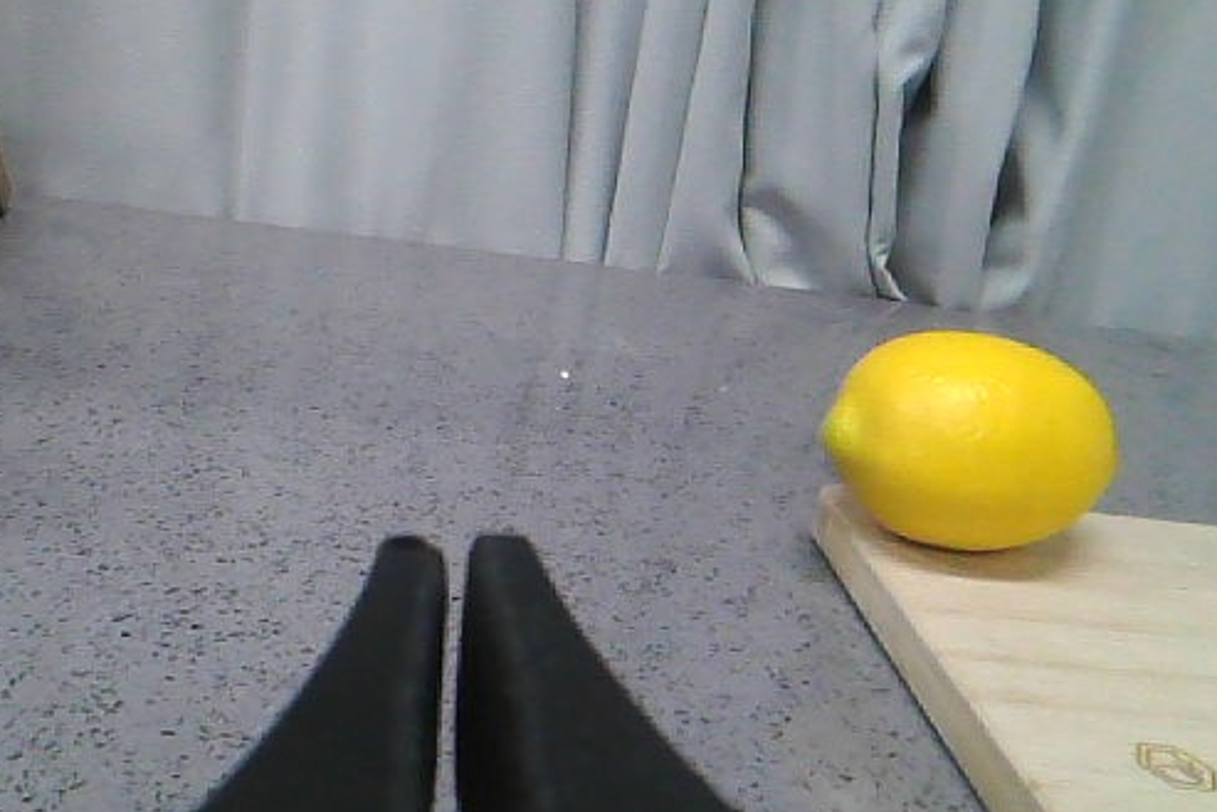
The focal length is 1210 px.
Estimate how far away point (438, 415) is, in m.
0.476
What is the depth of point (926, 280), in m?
0.745
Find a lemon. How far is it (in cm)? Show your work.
Location: (968, 438)
Edge pixels: (823, 440), (1114, 440)
Apparent size = 1114 - 823 = 291 px
Real size: about 8.3 cm
Distance from the camera = focal length * real size / apparent size = 1210 * 8.3 / 291 = 34.5 cm
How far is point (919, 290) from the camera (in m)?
0.748
